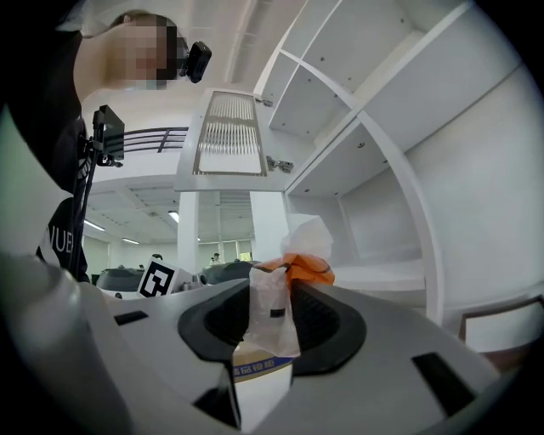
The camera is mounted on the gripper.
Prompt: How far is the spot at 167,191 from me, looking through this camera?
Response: 6.7 ft

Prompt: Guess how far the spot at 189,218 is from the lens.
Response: 4.8 ft

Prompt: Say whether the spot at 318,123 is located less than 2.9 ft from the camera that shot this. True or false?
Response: True

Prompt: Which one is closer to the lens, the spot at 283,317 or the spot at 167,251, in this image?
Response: The spot at 283,317

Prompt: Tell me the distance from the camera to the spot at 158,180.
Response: 5.1 ft

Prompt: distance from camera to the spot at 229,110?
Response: 1.4 ft

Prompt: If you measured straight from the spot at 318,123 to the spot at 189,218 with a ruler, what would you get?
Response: 5.5 ft

